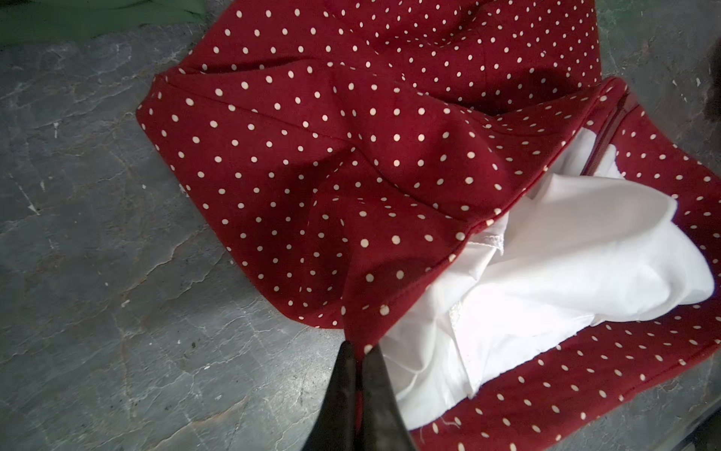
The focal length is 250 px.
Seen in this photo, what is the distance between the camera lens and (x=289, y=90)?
0.482 feet

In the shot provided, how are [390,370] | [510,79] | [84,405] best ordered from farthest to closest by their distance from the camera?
[510,79] > [84,405] > [390,370]

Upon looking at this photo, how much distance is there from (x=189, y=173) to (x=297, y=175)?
0.191 feet

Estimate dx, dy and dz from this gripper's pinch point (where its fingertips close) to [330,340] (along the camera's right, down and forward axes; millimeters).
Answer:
(-21, 31, 80)

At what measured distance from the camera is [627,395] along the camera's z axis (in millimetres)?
136

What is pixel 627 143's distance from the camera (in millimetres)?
173

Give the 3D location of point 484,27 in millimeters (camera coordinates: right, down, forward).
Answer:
(95, -134, 193)

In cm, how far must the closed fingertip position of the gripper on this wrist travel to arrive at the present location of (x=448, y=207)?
8.0

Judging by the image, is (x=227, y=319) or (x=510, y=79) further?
(x=510, y=79)

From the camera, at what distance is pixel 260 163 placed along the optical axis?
149 millimetres

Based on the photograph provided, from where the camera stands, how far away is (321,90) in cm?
15.2

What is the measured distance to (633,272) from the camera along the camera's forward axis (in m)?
0.126

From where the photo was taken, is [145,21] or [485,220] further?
[145,21]

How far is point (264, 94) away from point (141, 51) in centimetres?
9.2

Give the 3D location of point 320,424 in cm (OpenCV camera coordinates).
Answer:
(-1.0, 4.8, 6.1)

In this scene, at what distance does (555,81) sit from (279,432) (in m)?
0.314

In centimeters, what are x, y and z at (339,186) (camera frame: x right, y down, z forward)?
(-1.3, -1.6, 15.4)

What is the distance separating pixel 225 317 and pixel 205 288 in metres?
0.021

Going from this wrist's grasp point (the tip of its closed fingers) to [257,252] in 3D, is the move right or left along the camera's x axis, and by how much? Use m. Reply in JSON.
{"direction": "left", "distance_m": 0.062}

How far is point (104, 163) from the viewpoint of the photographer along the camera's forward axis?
0.490ft

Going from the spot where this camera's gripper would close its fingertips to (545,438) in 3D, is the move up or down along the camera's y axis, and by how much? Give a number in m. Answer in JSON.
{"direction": "down", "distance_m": 0.046}

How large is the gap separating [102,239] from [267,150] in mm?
108

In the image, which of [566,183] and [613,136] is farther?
[613,136]

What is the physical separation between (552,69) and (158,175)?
29.7 centimetres

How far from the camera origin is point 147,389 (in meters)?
0.147

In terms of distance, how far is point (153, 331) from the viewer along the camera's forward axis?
5.89 inches

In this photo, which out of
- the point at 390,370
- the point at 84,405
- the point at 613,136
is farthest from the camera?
the point at 613,136
